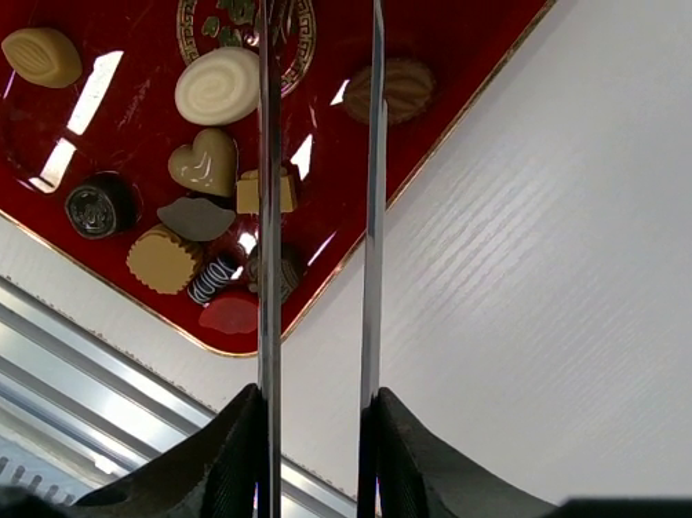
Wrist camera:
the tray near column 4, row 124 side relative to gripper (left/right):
left
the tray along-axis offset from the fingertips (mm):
133
